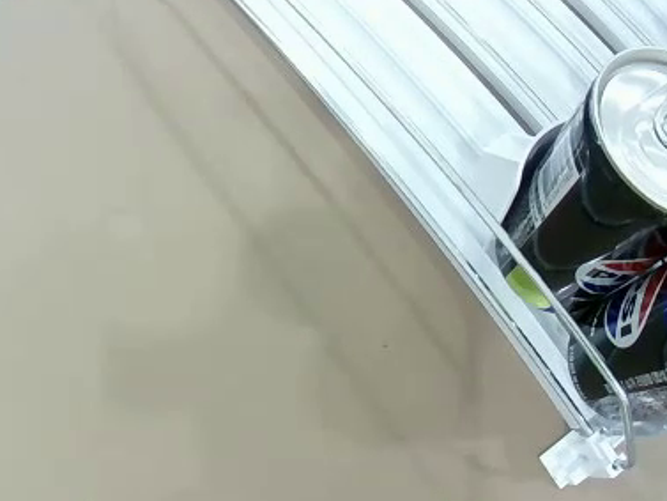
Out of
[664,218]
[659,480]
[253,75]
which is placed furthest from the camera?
[253,75]

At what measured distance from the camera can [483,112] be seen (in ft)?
0.939

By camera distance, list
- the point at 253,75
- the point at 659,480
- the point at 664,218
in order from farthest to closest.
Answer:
the point at 253,75
the point at 659,480
the point at 664,218

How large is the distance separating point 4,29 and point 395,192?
0.782 feet

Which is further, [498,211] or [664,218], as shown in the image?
[498,211]

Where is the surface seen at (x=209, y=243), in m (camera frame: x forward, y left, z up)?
(0.276, 0.054, 0.004)

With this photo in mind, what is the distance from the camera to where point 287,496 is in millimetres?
245

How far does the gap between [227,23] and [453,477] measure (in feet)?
0.789

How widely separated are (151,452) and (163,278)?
7.6 centimetres

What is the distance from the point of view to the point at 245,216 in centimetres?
28.0

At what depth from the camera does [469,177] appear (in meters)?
0.276

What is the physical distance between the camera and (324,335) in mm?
264

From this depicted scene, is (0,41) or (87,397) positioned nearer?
(87,397)

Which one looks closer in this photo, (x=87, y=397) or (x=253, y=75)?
(x=87, y=397)

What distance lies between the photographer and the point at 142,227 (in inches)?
10.98

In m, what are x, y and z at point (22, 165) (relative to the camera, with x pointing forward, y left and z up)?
(0.290, 0.154, 0.046)

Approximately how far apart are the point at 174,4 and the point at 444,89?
0.483 feet

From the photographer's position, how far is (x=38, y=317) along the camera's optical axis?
0.879 ft

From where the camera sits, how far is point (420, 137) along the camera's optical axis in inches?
11.01

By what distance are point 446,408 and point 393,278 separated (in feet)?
0.193

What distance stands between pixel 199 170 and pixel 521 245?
0.483 ft

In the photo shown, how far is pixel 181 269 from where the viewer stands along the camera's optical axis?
273 mm

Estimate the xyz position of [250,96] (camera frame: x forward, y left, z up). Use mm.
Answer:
(297, 38, 74)
